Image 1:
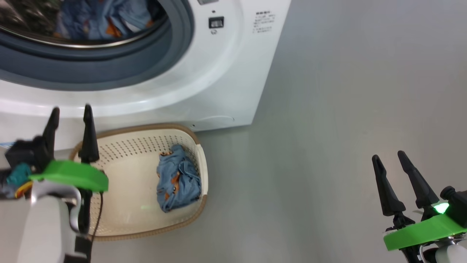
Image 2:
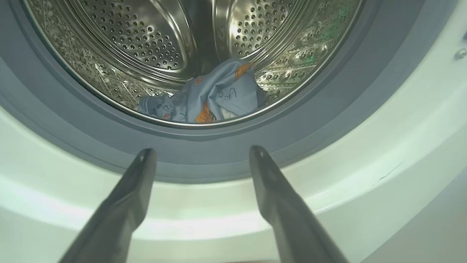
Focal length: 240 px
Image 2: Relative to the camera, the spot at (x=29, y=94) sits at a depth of 14.4 cm.
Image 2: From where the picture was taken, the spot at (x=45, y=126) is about 16.0 cm away.
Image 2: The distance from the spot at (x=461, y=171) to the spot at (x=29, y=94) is 40.4 cm.
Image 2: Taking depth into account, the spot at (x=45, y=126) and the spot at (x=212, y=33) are 39.0 cm apart.
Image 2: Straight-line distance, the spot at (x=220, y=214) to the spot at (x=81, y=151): 16.1 cm.
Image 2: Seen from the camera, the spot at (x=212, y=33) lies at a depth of 47.8 cm.
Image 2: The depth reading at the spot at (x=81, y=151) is 18.2 cm.
